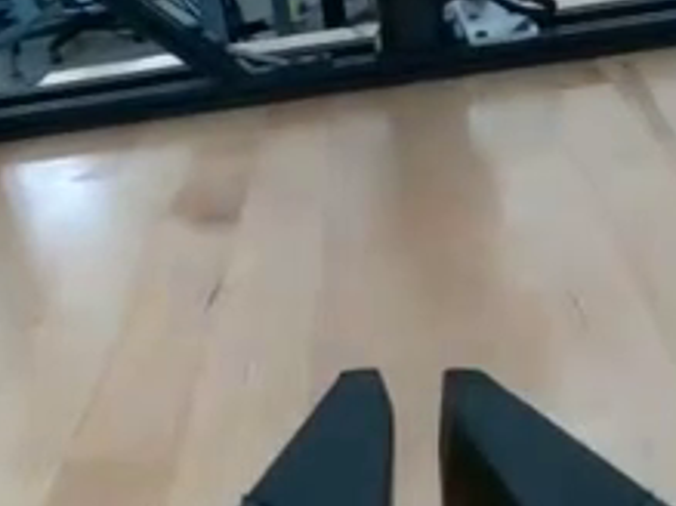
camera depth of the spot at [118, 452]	36.6 cm.
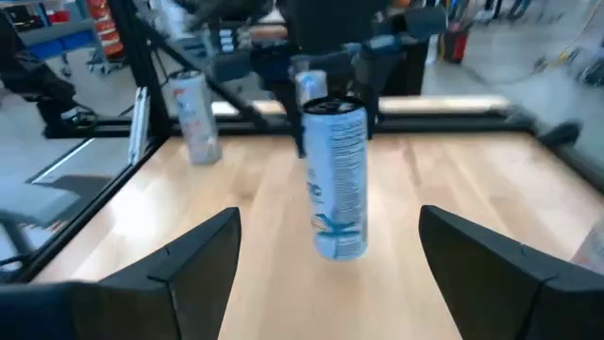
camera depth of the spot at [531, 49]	365.8 cm.
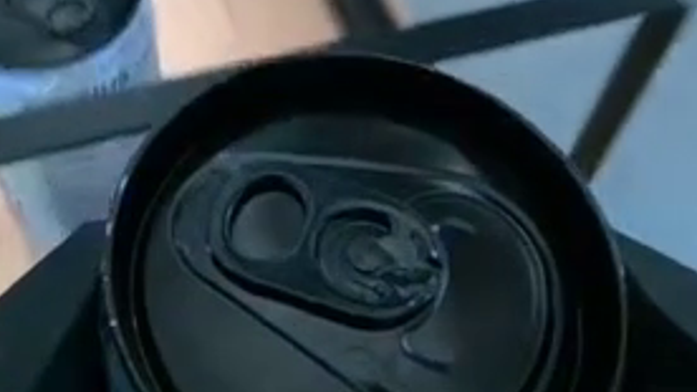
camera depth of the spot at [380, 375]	8.7 cm.
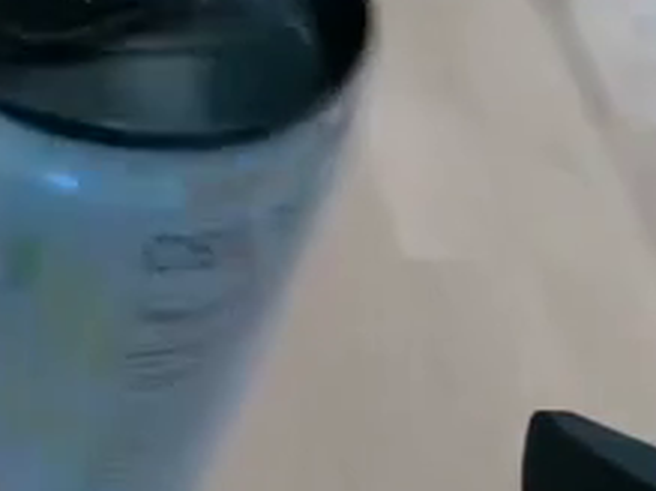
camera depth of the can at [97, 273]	11.1 cm.
